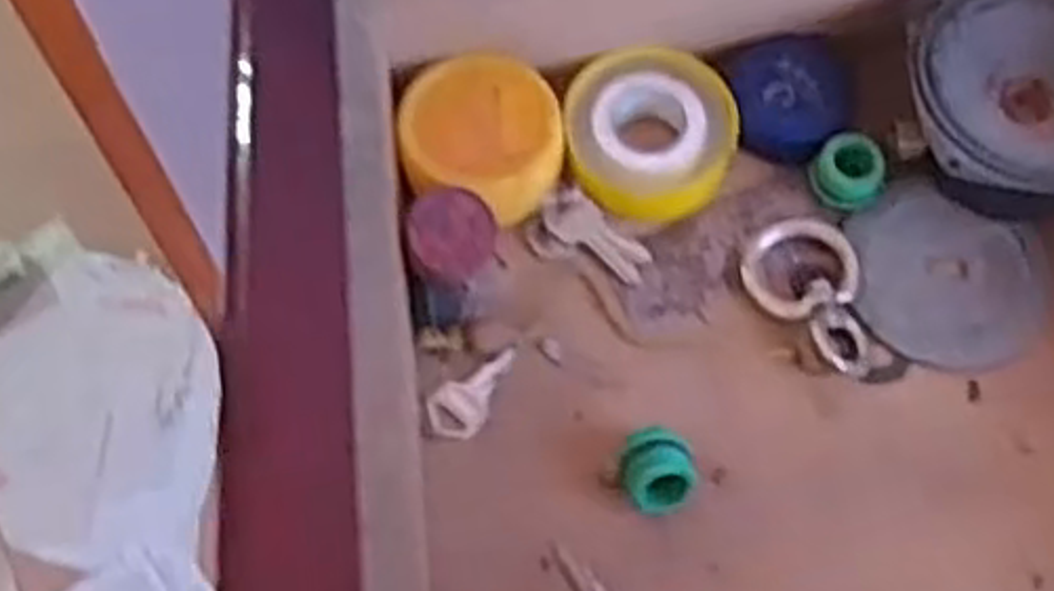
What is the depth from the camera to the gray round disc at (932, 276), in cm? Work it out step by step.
Edge pixels: (859, 276), (1045, 276)
Actual span across the view ≈ 7.8 cm
Span in the image = 1045 − 859 = 186 px
Focal length ≈ 1380 px
Depth = focal length × actual span ÷ span in the image = 1380 × 7.8 ÷ 186 = 57.9 cm
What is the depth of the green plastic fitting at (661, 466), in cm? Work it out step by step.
Edge pixels: (656, 426), (656, 516)
Actual span across the view ≈ 3.5 cm
Span in the image = 516 − 426 = 90 px
Depth = focal length × actual span ÷ span in the image = 1380 × 3.5 ÷ 90 = 53.7 cm
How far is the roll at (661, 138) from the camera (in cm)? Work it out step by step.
Edge pixels: (652, 47), (652, 229)
Actual span across the view ≈ 7.8 cm
Span in the image = 229 − 47 = 182 px
Depth = focal length × actual span ÷ span in the image = 1380 × 7.8 ÷ 182 = 59.1 cm
